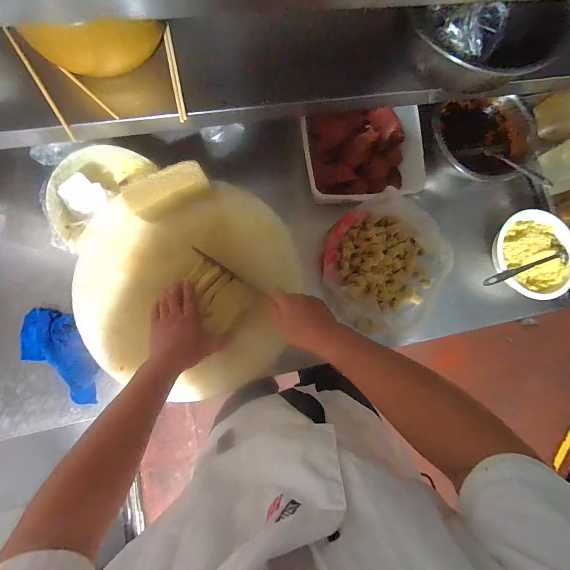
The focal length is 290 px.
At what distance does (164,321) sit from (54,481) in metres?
0.26

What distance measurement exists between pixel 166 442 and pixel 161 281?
3.544 ft

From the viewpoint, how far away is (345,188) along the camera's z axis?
732 mm

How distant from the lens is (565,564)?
219 millimetres

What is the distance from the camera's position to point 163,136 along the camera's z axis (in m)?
0.70

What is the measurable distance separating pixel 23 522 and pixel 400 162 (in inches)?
34.48

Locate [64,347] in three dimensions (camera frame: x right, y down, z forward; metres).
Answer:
(-0.464, 0.129, 0.636)

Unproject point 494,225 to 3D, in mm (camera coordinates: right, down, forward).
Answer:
(626, -180, 847)

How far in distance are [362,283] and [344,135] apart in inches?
13.93

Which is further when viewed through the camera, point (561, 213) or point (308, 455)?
point (561, 213)

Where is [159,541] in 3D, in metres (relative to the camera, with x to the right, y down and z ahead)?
(-0.117, 0.239, 0.291)

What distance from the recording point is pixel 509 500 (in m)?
0.27

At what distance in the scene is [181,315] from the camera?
1.894ft

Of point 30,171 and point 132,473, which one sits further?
point 30,171

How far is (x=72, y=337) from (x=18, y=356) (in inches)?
4.94

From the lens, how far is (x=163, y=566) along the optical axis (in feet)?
0.85

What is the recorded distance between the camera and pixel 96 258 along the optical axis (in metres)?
0.61

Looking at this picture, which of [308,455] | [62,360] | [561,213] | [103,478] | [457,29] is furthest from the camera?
[561,213]

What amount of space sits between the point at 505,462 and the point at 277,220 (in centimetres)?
57.9

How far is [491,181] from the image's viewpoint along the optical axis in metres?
0.79

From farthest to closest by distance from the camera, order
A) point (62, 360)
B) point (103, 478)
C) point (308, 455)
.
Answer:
1. point (62, 360)
2. point (103, 478)
3. point (308, 455)

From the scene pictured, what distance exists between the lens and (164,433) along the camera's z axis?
140.2 cm

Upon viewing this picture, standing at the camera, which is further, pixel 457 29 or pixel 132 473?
pixel 457 29
